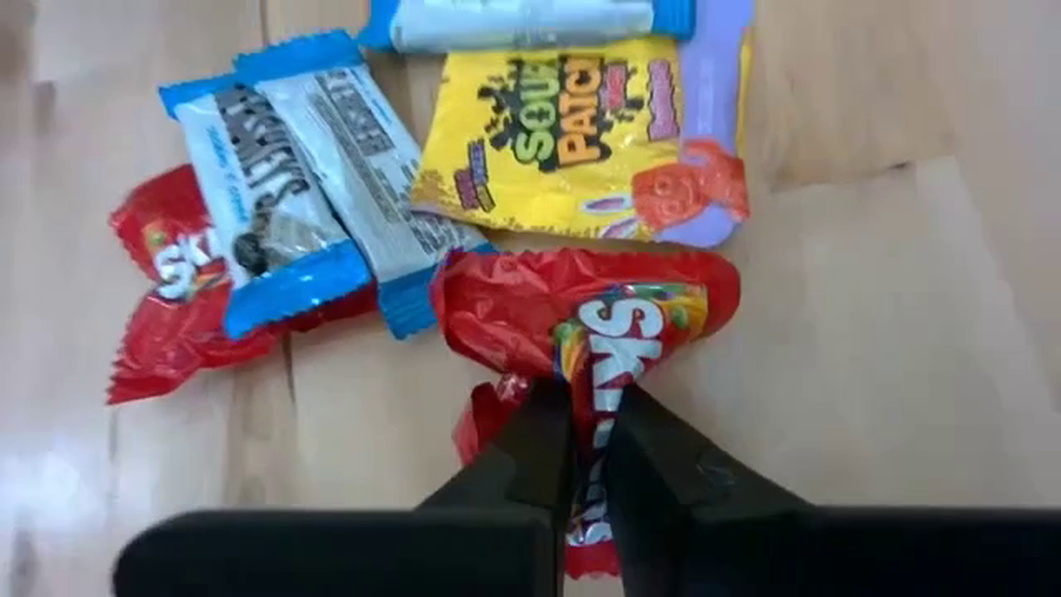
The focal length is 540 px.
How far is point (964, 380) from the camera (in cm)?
11.7
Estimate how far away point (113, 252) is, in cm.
16.2
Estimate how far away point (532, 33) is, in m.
0.145
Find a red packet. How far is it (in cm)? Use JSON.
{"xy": [174, 342], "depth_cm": 13.8}
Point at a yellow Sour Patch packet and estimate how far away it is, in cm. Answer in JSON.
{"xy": [554, 126], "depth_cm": 13.6}
